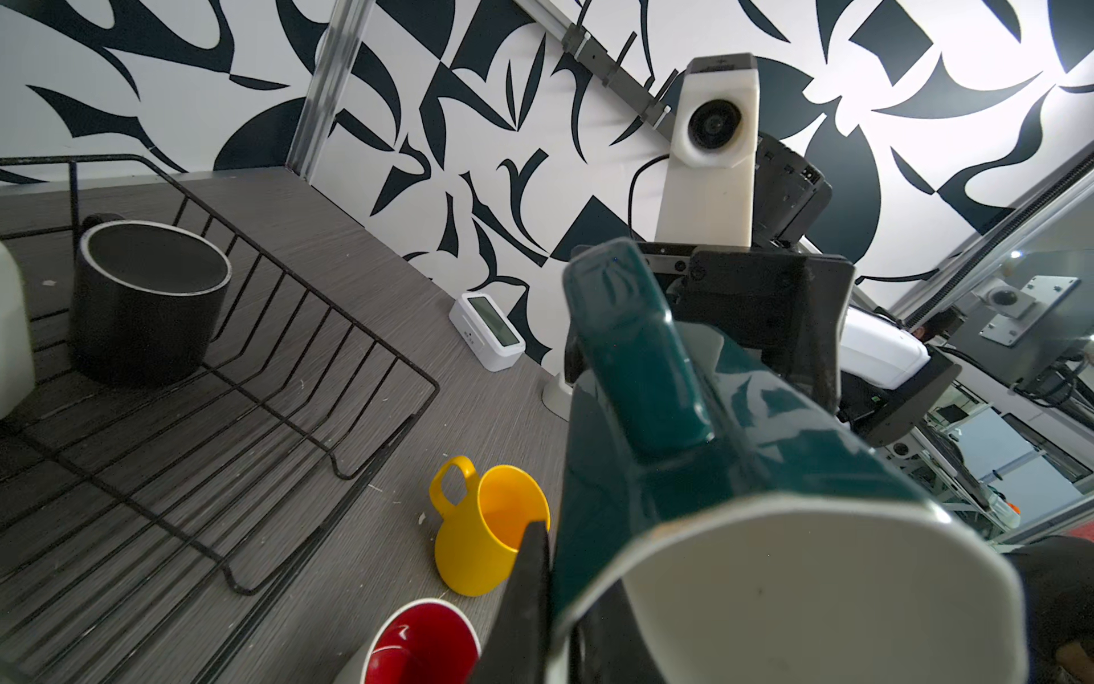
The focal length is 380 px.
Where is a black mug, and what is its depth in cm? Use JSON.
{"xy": [154, 274], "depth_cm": 27.9}
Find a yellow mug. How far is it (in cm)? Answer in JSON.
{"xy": [476, 564], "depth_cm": 34.4}
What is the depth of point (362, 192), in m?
0.747
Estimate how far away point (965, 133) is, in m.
0.568
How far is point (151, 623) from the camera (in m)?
0.247
